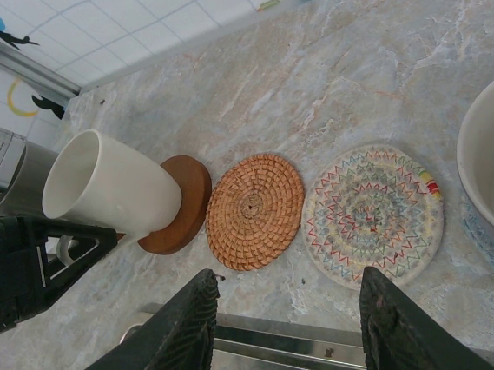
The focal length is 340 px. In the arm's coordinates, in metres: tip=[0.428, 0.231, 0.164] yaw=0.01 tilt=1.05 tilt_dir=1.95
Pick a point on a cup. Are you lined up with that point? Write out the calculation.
Cup: pixel (111, 188)
Spot straight below the gripper: (419, 316)
Offset right in the picture: about -0.202 m
Offset up in the picture: about 0.097 m
Picture right, in the arm's axes = (cos(yaw), sin(yaw)) = (cos(0.01), sin(0.01)) = (1.000, 0.010)
Picture up, in the arm's axes = (-sin(yaw), cos(yaw)) = (-0.010, 1.000)
Move = offset right * picture right + offset up * picture up = -0.202 * (1.000, 0.010) + 0.097 * (-0.010, 1.000) = (-0.203, 0.095) m
New position = tip + move = (0.428, 0.231) + (-0.203, 0.095) = (0.225, 0.326) m
Length of the move = sqrt((-0.203)^2 + 0.095^2) = 0.224 m
Lined up (within 0.02 m)? 0.224 >= 0.02, so no
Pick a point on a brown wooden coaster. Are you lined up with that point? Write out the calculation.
Brown wooden coaster: pixel (185, 207)
Spot straight below the gripper: (419, 316)
Offset right in the picture: about -0.208 m
Offset up in the picture: about 0.109 m
Picture right, in the arm's axes = (cos(yaw), sin(yaw)) = (cos(0.01), sin(0.01)) = (1.000, 0.010)
Picture up, in the arm's axes = (-sin(yaw), cos(yaw)) = (-0.010, 1.000)
Move = offset right * picture right + offset up * picture up = -0.208 * (1.000, 0.010) + 0.109 * (-0.010, 1.000) = (-0.209, 0.107) m
New position = tip + move = (0.428, 0.231) + (-0.209, 0.107) = (0.219, 0.338) m
Length of the move = sqrt((-0.209)^2 + 0.107^2) = 0.235 m
Lined up (within 0.02 m)? 0.235 >= 0.02, so no
